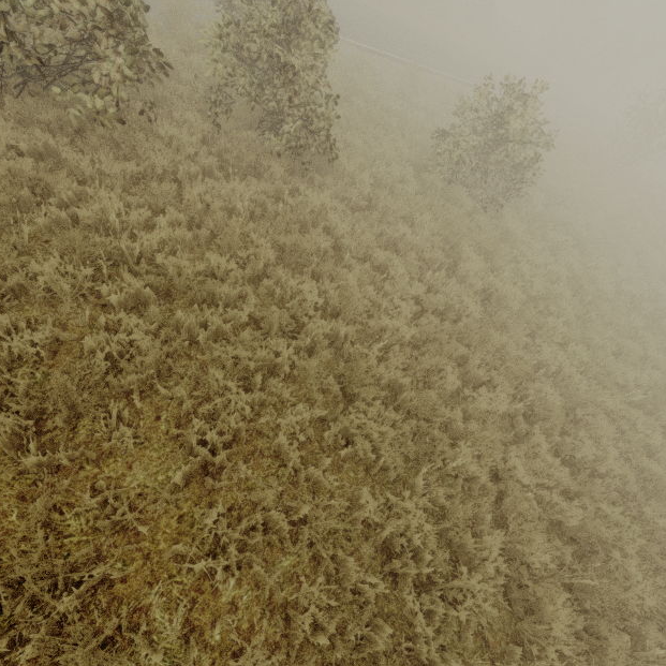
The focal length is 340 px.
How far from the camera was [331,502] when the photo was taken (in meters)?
3.76

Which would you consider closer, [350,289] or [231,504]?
[231,504]

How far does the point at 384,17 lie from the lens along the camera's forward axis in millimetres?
19398

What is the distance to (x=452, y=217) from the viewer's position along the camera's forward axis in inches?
328

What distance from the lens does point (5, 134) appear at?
473cm

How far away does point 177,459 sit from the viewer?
3.66m

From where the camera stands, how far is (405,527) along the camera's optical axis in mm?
3966

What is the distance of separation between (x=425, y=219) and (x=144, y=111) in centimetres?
566

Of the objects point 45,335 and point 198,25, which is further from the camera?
point 198,25

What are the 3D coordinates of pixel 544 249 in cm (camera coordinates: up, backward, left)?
(251, -1030, -634)

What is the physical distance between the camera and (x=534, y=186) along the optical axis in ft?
40.6

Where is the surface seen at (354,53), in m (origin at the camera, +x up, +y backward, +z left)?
(10.80, -13.23, -0.82)

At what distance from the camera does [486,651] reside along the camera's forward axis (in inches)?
149

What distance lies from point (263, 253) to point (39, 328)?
276 centimetres

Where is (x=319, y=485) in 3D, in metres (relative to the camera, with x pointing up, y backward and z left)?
(-1.80, -4.06, 0.17)

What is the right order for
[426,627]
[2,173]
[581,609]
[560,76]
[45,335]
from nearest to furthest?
[426,627] < [45,335] < [2,173] < [581,609] < [560,76]

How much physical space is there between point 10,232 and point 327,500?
517cm

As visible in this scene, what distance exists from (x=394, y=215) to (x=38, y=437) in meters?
6.90

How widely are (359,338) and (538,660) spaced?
4.38 m

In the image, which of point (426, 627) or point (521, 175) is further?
point (521, 175)

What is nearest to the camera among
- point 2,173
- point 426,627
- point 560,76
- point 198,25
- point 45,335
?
point 426,627

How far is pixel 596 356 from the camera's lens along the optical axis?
7758 millimetres
